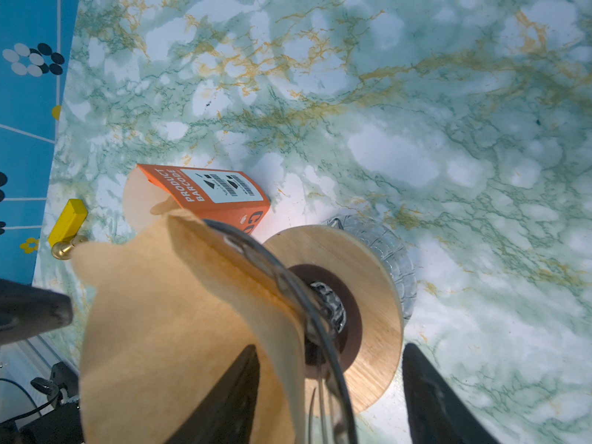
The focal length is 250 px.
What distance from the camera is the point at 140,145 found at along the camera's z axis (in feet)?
1.25

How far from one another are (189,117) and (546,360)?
42.7 centimetres

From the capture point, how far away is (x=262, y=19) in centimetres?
27.5

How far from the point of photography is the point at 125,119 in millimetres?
395

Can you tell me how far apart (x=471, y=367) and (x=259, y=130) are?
0.29 meters

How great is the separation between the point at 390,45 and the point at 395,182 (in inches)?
4.60

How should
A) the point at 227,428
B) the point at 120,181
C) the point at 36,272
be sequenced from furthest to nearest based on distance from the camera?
the point at 36,272 > the point at 120,181 > the point at 227,428

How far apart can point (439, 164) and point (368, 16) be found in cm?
14.7

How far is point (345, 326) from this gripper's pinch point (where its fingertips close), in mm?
39

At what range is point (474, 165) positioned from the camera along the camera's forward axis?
0.18 m

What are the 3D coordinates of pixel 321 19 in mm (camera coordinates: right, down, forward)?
(27, -190, 242)

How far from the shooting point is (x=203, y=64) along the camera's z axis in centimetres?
31.9

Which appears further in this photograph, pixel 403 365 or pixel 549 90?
pixel 549 90

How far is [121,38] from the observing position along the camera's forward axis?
0.39 metres

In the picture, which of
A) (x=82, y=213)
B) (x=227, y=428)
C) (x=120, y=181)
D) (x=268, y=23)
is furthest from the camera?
(x=82, y=213)

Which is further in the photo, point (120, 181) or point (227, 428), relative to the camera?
point (120, 181)

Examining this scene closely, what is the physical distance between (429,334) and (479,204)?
0.370 ft

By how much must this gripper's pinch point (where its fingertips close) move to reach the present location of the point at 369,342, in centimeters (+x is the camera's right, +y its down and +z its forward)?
(2.6, 1.0, 2.9)

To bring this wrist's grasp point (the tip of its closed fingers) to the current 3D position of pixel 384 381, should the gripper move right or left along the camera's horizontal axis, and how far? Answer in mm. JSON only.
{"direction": "right", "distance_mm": 33}

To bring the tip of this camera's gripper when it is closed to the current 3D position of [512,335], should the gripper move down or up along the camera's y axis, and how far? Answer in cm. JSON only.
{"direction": "down", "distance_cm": 3.6}

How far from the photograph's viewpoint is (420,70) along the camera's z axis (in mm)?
199

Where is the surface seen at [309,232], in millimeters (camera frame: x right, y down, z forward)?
(9, 5, 139)

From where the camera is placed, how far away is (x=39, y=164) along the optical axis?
55.1cm

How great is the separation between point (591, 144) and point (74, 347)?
708 millimetres

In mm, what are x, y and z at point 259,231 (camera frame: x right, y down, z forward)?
(-38, 9, 287)

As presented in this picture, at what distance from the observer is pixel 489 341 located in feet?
0.60
